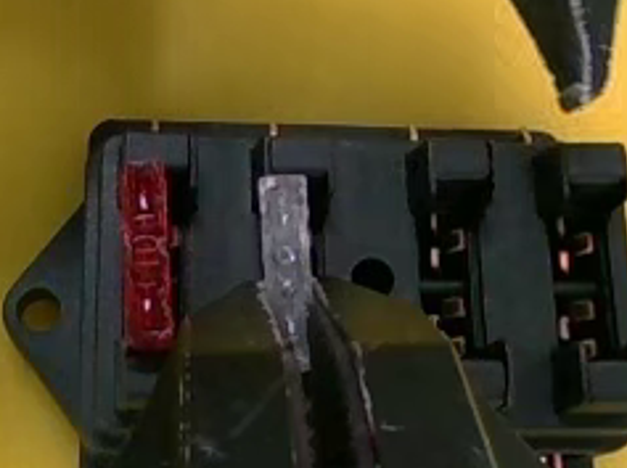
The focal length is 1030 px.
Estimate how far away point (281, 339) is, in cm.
8.5
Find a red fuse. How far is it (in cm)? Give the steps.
Location: (141, 196)
Edge pixels: (141, 164), (152, 351)
Apparent span = √((152 − 141)² + (351 − 164)²) = 187 px
Actual span ≈ 2.2 cm
Distance from the camera = focal length × actual span / apparent span = 1030 × 2.2 / 187 = 12.1 cm
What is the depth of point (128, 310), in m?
0.119
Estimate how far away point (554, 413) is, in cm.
11.9
